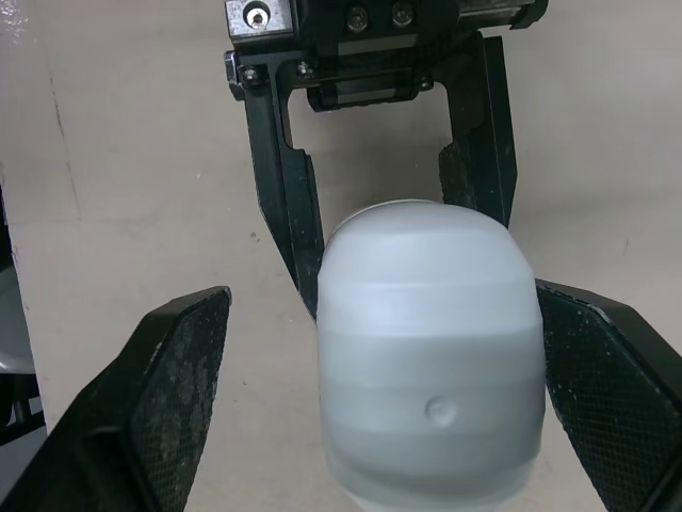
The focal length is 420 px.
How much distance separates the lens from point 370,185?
0.168m

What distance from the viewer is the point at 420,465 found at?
0.068 metres

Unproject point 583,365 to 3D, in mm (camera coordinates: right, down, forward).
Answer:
(44, 20, 75)

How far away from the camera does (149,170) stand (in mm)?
171

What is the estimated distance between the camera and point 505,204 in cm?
11.2

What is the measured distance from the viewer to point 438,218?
79 mm

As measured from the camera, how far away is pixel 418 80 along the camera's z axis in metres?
0.130

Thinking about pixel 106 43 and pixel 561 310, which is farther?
pixel 106 43

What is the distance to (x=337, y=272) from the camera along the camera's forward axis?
7.9 cm

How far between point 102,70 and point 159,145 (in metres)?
0.037

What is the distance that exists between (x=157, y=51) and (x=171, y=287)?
3.76 inches

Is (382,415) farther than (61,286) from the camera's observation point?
No

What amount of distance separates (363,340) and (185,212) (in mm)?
126

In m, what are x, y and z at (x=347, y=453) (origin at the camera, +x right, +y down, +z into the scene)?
(0.001, 0.035, 0.073)

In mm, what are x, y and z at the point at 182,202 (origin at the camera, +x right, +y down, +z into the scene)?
(-65, -22, 172)

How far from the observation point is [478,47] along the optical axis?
109 mm

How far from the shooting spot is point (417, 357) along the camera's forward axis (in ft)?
0.226

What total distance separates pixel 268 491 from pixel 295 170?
146mm

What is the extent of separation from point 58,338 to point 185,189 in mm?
84

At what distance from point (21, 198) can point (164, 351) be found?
0.152m

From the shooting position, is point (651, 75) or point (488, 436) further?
point (651, 75)
